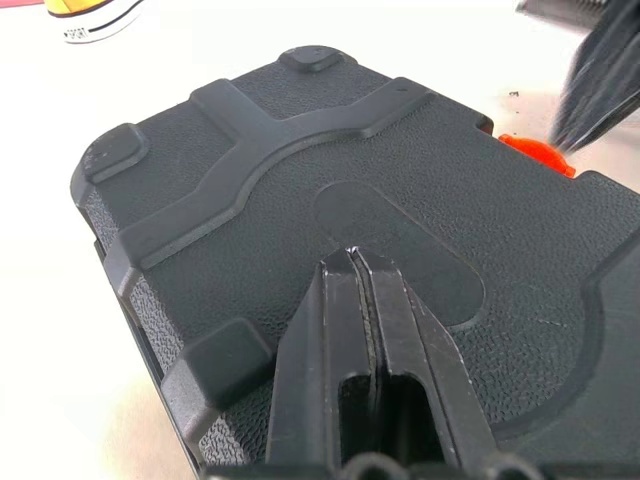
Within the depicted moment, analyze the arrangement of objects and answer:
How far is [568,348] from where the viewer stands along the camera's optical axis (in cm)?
9.3

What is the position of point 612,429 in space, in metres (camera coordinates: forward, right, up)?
(0.082, 0.062, -0.040)

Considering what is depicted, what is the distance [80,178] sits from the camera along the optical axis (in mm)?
145

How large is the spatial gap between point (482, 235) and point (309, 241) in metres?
0.051

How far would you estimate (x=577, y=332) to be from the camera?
0.313 ft

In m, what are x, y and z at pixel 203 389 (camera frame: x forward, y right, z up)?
(0.090, -0.027, -0.034)

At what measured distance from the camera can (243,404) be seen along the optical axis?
0.090 metres

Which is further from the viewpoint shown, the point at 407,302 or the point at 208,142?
the point at 208,142

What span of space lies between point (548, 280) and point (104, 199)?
0.469 feet

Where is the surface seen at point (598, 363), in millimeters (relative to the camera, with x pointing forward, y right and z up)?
(90, 65, -29)

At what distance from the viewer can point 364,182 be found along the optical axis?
0.437 feet

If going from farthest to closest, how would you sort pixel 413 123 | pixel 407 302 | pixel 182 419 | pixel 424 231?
pixel 413 123
pixel 424 231
pixel 182 419
pixel 407 302

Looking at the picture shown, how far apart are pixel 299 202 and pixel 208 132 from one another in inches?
2.18

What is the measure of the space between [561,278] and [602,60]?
0.326 feet

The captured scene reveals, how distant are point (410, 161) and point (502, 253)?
46mm

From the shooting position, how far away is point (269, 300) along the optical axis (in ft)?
0.350

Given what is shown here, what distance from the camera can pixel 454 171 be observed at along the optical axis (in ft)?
0.437

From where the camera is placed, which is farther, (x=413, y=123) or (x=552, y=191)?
(x=413, y=123)

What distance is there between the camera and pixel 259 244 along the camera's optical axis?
0.391 ft

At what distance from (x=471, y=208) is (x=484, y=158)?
2.4 centimetres

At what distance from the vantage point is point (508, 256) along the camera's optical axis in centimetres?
11.1

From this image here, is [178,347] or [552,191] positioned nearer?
[178,347]

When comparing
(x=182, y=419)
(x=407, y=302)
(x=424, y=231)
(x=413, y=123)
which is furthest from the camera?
(x=413, y=123)
